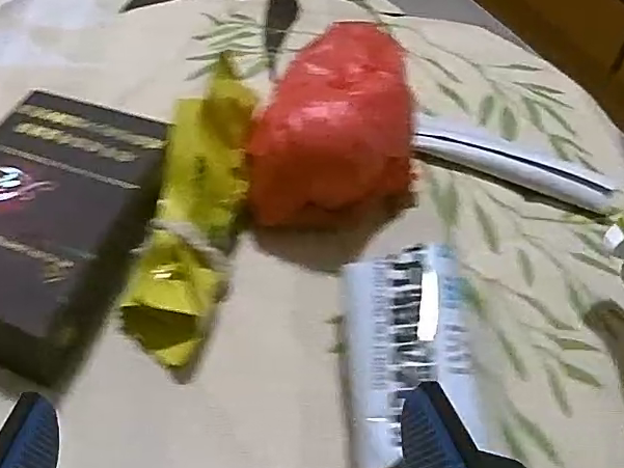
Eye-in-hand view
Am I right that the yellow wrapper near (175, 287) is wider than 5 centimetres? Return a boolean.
False
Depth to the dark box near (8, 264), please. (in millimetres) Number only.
154
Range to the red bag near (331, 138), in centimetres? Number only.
18.0
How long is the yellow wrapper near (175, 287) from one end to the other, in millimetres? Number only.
86
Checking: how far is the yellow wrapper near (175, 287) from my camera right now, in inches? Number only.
6.5
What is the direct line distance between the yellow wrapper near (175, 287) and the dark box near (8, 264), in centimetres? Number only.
4.4
